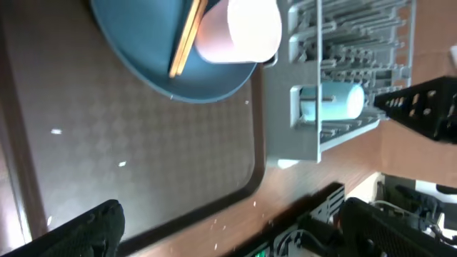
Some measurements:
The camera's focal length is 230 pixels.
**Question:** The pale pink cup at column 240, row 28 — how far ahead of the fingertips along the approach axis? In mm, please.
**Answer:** Approximately 172 mm

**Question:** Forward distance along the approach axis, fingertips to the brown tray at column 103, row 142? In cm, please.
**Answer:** Approximately 13.1 cm

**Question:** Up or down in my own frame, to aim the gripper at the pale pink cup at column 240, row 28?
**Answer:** Up

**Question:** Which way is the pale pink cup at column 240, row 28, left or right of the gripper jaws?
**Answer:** Right

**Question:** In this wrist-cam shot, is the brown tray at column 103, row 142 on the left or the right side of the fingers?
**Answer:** Left

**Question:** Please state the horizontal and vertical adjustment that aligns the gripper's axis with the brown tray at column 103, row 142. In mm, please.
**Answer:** Left: 126 mm, then down: 42 mm

